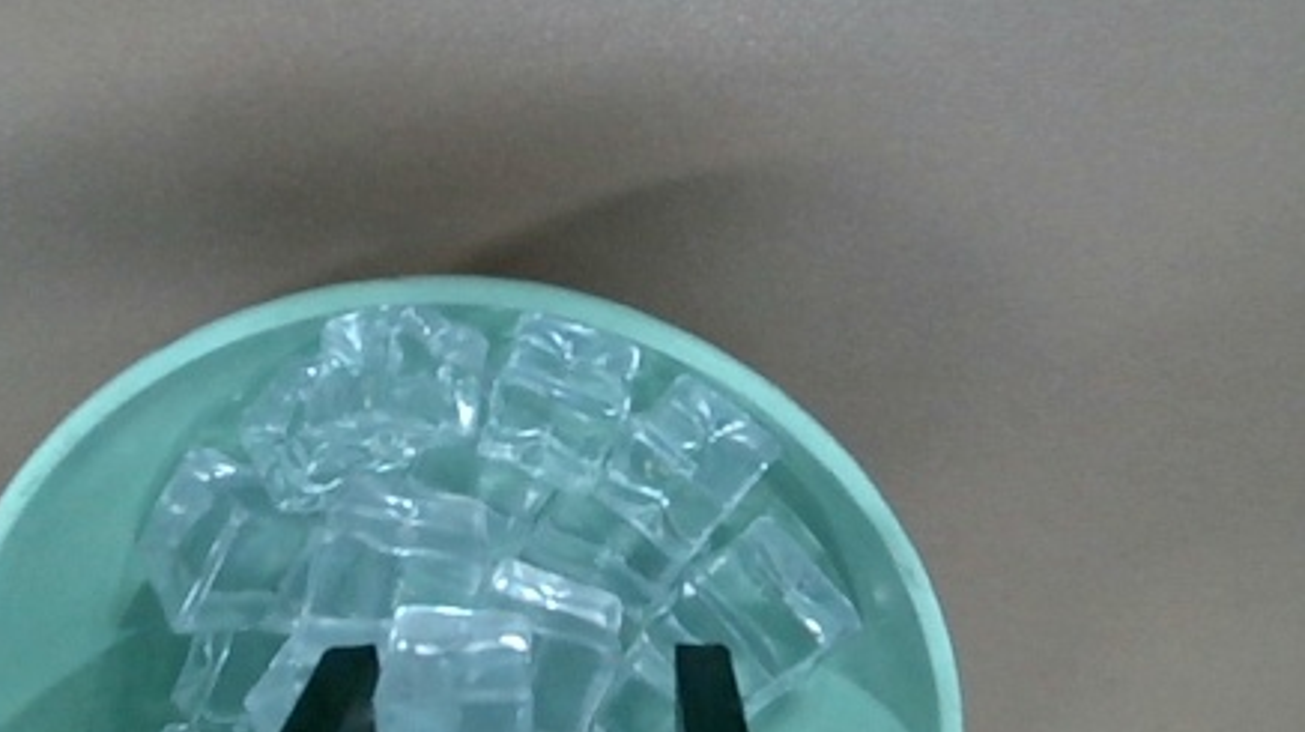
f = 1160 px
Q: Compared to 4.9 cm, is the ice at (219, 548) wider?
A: nope
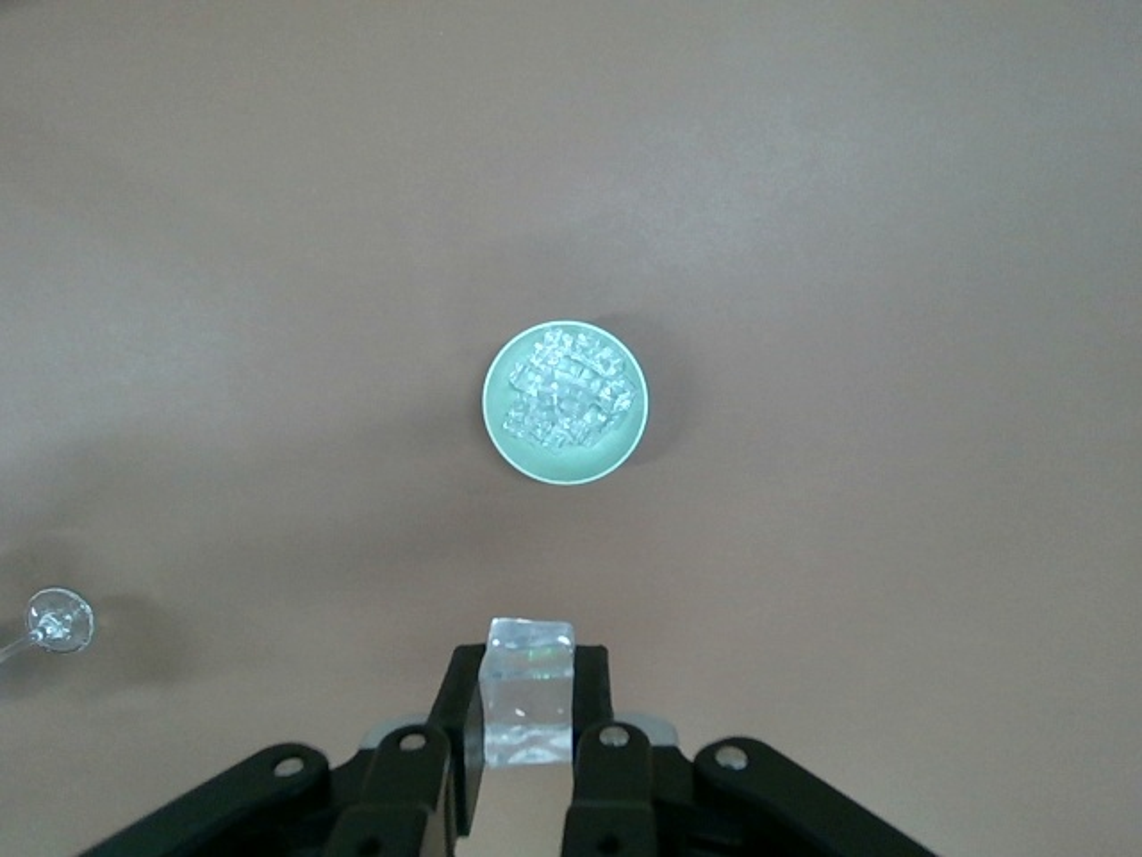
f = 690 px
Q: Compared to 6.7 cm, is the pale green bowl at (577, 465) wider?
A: yep
